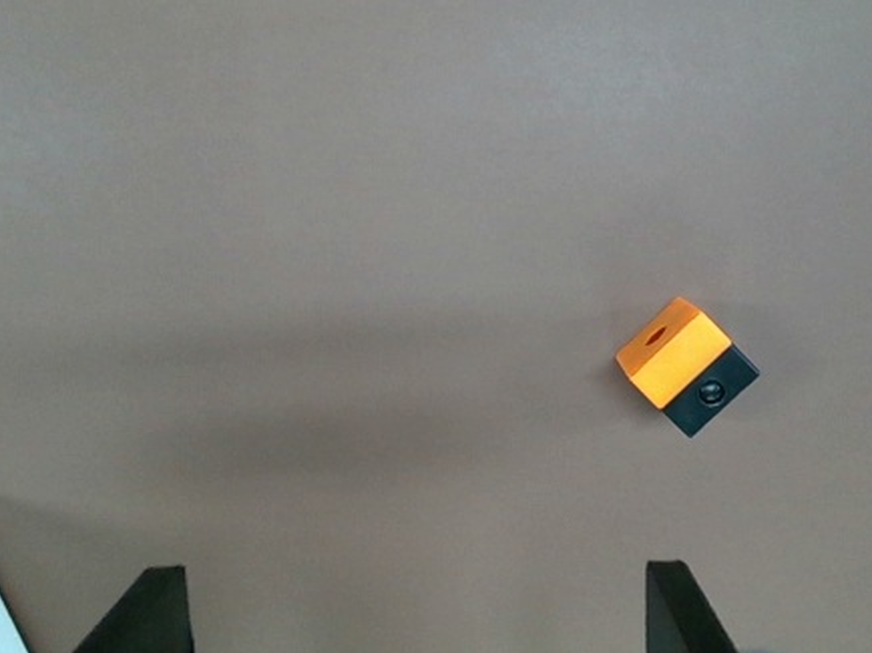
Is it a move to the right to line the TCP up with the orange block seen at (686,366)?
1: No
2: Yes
2
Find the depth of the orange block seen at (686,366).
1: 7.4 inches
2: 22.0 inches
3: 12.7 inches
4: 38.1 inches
2
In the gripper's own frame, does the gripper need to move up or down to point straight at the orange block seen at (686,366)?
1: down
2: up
1
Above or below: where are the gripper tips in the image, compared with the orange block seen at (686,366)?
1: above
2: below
2
